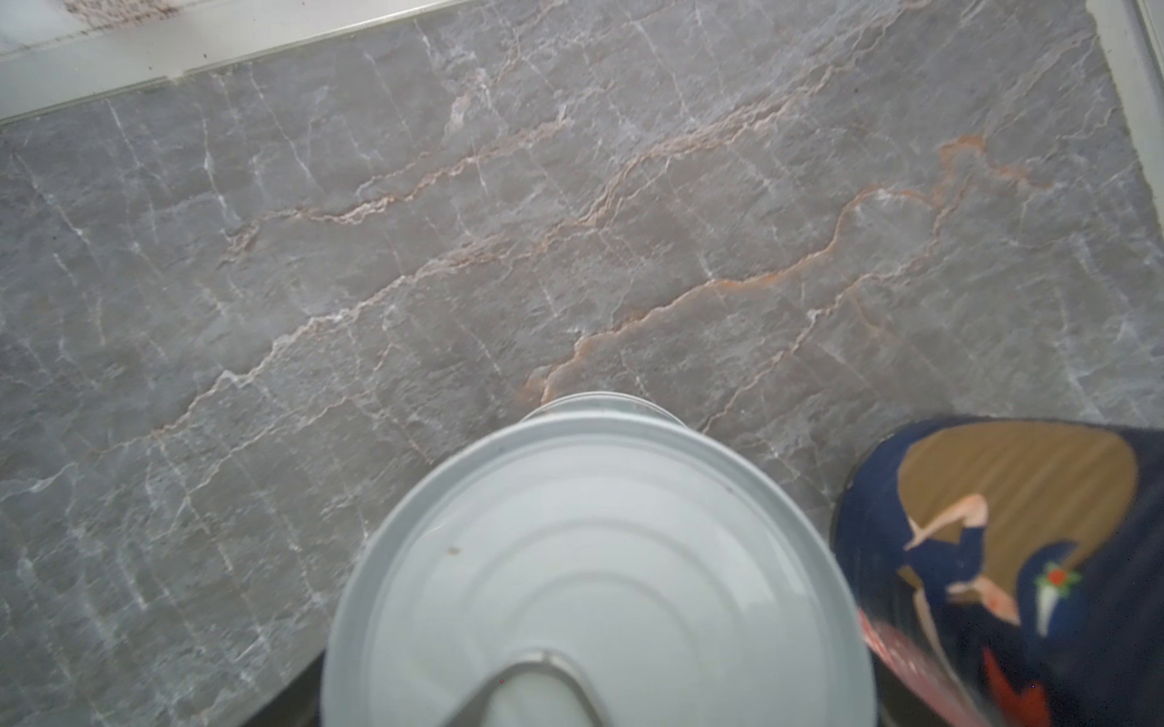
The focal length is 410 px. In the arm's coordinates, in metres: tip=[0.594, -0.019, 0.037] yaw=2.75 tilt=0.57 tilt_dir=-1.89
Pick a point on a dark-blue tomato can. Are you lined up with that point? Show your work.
Dark-blue tomato can: pixel (1008, 567)
Spot straight below the gripper: (596, 546)
Error right in the image ≈ 0.074 m
Error up in the image ≈ 0.012 m, ignoring height (the point only appears below the landing spot because of the viewpoint)
Image right, in the arm's axes = (cos(yaw), sin(yaw)) = (cos(2.75), sin(2.75)) = (-0.924, 0.382)
Image up, in the arm's axes = (-sin(yaw), cos(yaw)) = (-0.382, -0.924)
Move = error right * image right + error up * image up = 0.074 * (-0.924, 0.382) + 0.012 * (-0.382, -0.924) = (-0.073, 0.017) m
Target = tip + move = (0.594, -0.019) + (-0.073, 0.017) = (0.521, -0.002) m
Length of the move = sqrt((-0.073)^2 + 0.017^2) = 0.075 m
Lined up (within 0.02 m)? 0.075 >= 0.02, so no
